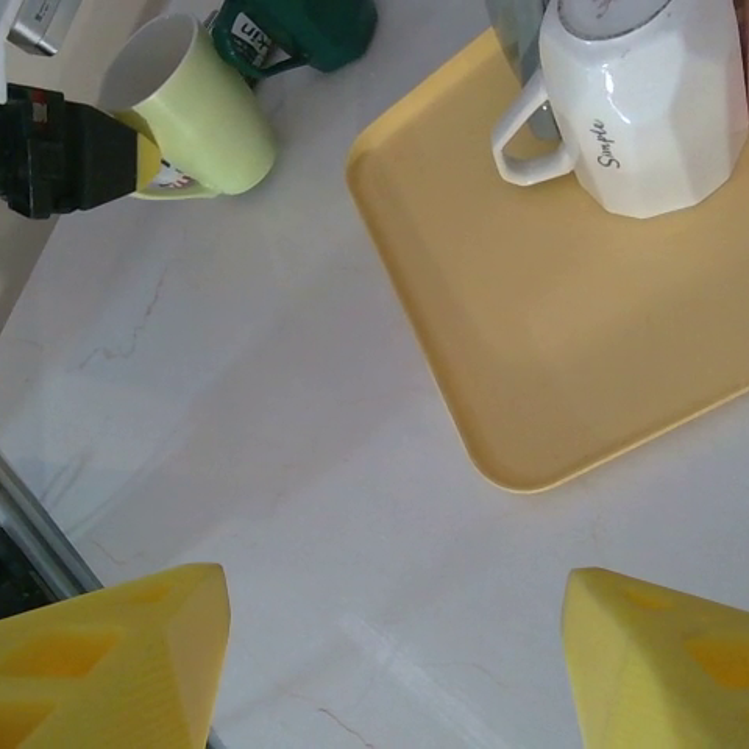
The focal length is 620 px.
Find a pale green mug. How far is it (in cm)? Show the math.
Position in the image: (203, 117)
Edges: (140, 133), (245, 82)
Size in the image = sqrt((245 - 140)^2 + (133 - 82)^2) = 117 px
Real size ≈ 7.7 cm
Depth = focal length * real size / size in the image = 620 * 7.7 / 117 = 40.8 cm
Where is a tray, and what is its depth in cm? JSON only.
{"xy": [593, 344], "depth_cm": 31.5}
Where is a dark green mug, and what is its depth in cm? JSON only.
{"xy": [297, 31], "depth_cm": 40.8}
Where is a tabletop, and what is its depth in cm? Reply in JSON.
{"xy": [250, 437], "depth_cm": 42.2}
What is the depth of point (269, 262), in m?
0.451
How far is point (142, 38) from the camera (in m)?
0.406
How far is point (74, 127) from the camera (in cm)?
34.1
